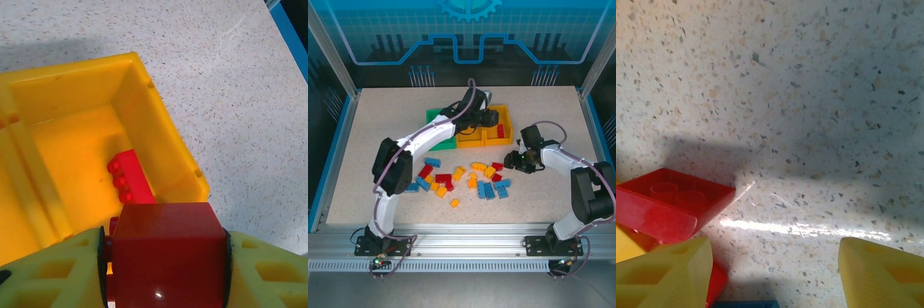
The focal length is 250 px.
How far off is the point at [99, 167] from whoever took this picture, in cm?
25.8

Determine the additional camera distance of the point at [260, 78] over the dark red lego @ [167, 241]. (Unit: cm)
33.4

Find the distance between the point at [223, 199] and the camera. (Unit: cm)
30.9

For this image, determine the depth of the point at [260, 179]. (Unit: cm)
34.3

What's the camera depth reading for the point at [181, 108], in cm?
32.6

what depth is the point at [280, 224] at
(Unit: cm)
33.4

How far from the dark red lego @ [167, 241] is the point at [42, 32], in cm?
29.0

